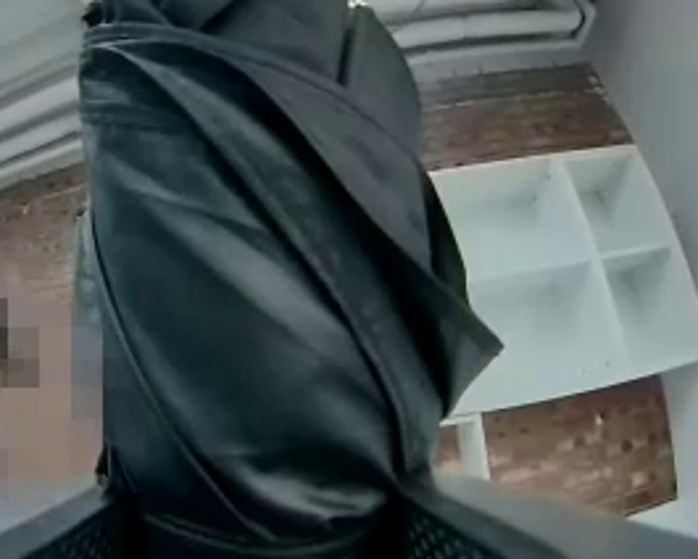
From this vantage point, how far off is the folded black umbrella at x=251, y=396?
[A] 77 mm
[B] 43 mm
[A] 77 mm
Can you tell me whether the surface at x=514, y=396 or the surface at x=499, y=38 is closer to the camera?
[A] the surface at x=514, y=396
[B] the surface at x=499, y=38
[A] the surface at x=514, y=396
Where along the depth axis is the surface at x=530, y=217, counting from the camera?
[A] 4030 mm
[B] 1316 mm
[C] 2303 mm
[B] 1316 mm
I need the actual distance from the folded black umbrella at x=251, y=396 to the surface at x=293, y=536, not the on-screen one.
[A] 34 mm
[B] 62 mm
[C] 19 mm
[A] 34 mm
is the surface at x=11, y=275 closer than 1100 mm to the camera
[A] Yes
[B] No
[B] No
